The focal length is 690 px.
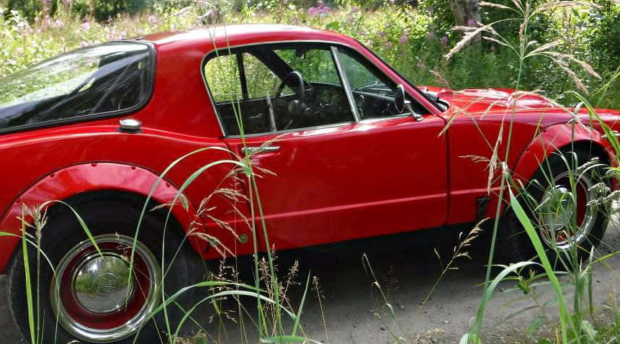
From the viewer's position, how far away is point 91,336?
10.4ft

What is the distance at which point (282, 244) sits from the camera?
3.54 metres

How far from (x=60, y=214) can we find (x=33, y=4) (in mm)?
33774

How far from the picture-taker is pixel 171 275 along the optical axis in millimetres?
3274

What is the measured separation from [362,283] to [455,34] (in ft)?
25.8

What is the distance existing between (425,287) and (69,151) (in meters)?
2.20

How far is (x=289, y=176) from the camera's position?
11.4ft

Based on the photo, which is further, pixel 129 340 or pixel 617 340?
pixel 129 340

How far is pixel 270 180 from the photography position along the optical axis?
3437 mm

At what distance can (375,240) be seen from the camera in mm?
3797

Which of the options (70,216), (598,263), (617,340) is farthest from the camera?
(598,263)

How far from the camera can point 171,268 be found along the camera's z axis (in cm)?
333

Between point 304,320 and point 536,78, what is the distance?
584 cm

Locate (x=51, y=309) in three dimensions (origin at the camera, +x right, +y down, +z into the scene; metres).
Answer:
(-1.17, 0.62, 3.05)

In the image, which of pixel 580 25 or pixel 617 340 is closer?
pixel 617 340

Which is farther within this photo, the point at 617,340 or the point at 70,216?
the point at 70,216

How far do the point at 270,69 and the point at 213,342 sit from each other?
1543 mm

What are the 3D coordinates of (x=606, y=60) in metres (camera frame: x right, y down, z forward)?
(4.10, -1.55, 9.78)

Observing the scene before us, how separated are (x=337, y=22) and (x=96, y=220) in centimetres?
731

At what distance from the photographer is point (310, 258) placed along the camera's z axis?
4.62 metres

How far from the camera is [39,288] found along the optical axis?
301cm

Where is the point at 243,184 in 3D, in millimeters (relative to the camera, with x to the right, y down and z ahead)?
(-327, 62, 3373)

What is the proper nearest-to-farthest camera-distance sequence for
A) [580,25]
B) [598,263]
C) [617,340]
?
1. [617,340]
2. [598,263]
3. [580,25]
